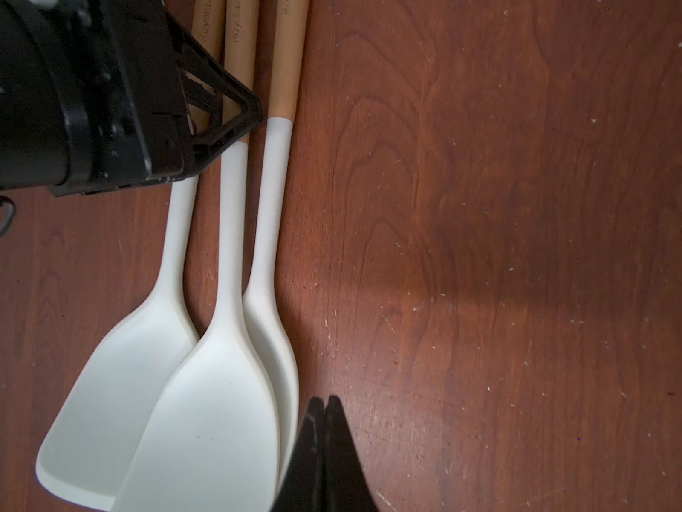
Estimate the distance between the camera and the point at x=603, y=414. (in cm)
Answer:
Roughly 15.5 cm
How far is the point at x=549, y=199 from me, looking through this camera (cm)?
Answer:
Roughly 15.8 cm
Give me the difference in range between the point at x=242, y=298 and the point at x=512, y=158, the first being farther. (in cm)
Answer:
Roughly 2.4 cm
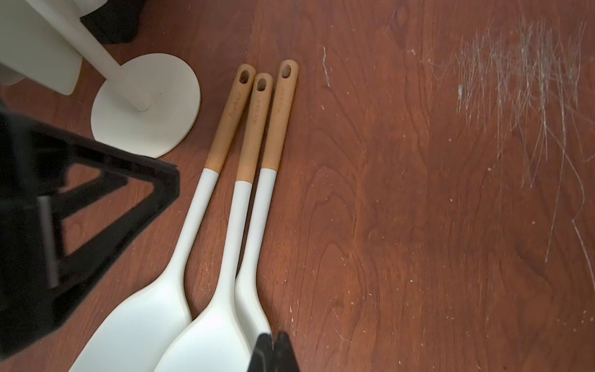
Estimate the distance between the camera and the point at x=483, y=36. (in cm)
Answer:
Roughly 33.2 cm
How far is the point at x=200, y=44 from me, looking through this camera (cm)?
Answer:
Roughly 34.9 cm
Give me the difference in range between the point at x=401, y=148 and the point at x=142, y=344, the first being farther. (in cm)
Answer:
Roughly 5.7 cm
